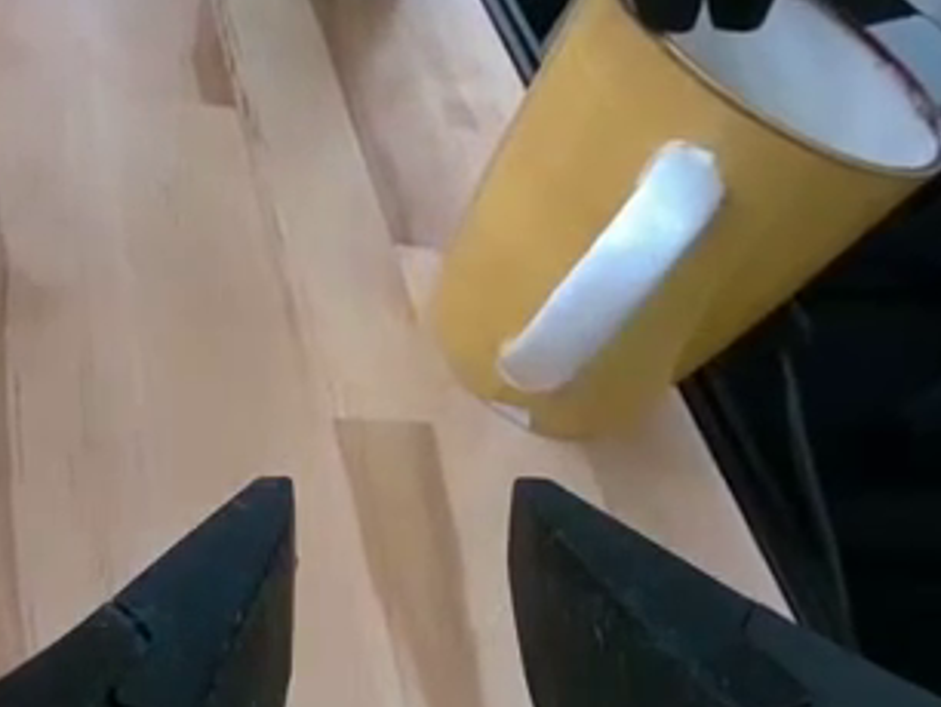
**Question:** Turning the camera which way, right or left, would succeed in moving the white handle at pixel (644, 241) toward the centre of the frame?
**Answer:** Right

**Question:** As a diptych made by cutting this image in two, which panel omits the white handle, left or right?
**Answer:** Left

